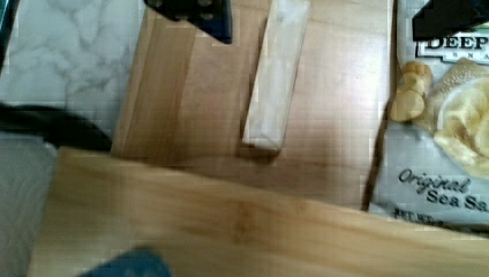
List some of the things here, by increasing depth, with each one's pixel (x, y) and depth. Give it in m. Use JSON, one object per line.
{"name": "wooden board", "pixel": [99, 208], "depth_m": 0.206}
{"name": "chip bag", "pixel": [434, 171], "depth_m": 0.245}
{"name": "white wooden block", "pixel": [287, 20], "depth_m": 0.276}
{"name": "wooden board", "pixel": [186, 106], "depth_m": 0.308}

